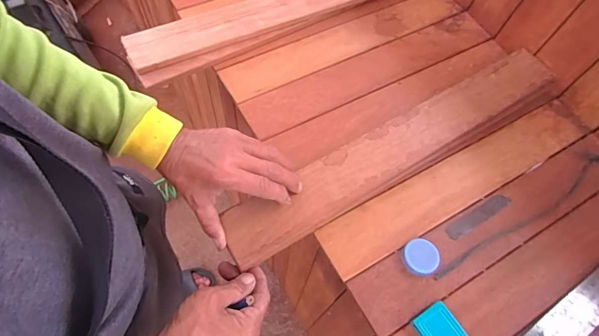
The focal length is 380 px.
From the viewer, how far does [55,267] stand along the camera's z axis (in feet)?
0.794

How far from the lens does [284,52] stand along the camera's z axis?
0.560 metres

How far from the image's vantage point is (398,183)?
465mm

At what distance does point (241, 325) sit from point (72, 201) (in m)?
0.178

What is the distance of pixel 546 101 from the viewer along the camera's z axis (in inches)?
21.68

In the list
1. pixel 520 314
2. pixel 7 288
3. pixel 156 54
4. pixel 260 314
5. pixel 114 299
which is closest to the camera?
pixel 7 288

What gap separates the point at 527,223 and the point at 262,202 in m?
0.316

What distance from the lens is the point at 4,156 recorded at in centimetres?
22.2

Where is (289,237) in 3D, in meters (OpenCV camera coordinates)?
(-0.011, 0.074, 0.406)

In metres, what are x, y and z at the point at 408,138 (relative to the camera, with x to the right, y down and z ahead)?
(0.136, -0.037, 0.475)

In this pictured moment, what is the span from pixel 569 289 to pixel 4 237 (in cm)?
51.6

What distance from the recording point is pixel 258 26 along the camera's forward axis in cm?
55.4

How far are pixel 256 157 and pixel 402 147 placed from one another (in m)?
0.191

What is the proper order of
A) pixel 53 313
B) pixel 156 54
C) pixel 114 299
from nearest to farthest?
pixel 53 313 → pixel 114 299 → pixel 156 54

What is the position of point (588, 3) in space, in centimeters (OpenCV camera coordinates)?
(36.8, -21.0, 48.3)

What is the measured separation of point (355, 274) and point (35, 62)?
1.193 feet

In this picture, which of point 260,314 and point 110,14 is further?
point 110,14

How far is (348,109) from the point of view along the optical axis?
520 millimetres

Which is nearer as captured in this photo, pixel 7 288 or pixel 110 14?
pixel 7 288

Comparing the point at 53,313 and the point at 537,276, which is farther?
the point at 537,276

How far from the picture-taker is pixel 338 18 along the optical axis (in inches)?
23.45

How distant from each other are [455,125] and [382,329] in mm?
269

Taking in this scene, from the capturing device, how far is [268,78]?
0.537 metres
